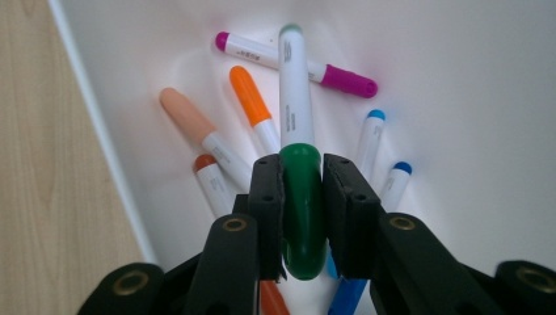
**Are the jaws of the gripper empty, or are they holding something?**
The jaws are holding a green and white marker.

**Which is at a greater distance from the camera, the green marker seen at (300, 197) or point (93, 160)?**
point (93, 160)

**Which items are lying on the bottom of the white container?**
Markers in magenta, orange, peach, reddish-brown and blue

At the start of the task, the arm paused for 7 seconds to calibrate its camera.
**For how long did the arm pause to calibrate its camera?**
7 seconds

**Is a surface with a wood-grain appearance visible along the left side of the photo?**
Yes, a light wood-grain surface is visible along the left side.

